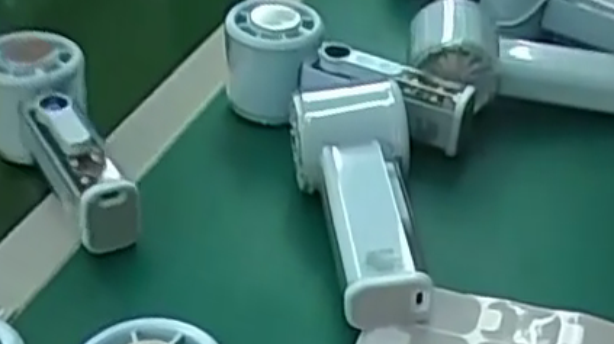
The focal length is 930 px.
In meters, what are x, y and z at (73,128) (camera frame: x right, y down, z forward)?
(-0.122, -0.023, 0.497)

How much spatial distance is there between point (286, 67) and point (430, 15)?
0.106 meters

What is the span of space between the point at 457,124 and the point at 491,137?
3.3 centimetres

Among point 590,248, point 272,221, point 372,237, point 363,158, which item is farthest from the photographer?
point 590,248

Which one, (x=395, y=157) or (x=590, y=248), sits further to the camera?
(x=590, y=248)

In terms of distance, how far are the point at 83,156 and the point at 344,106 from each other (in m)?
0.137

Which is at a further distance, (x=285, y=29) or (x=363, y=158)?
(x=285, y=29)

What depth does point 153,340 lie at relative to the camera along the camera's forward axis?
343 mm

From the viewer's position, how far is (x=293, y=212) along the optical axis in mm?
531

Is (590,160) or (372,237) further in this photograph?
(590,160)

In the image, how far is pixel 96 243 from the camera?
47.1 cm

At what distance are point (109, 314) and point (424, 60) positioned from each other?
0.734 ft

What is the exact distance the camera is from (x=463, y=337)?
413mm

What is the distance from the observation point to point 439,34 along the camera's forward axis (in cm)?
57.6

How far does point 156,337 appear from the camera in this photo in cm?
34.8

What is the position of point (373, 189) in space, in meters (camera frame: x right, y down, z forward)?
(0.033, 0.008, 0.454)

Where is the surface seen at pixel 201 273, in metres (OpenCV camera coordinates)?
(-0.056, 0.053, 0.493)

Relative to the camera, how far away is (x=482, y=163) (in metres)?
0.545

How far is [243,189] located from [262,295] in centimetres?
7.4

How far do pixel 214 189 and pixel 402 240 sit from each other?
0.484 feet

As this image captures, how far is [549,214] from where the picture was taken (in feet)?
1.910

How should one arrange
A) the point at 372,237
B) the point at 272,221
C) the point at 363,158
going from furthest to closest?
the point at 272,221 > the point at 363,158 > the point at 372,237

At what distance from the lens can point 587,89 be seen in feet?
1.828
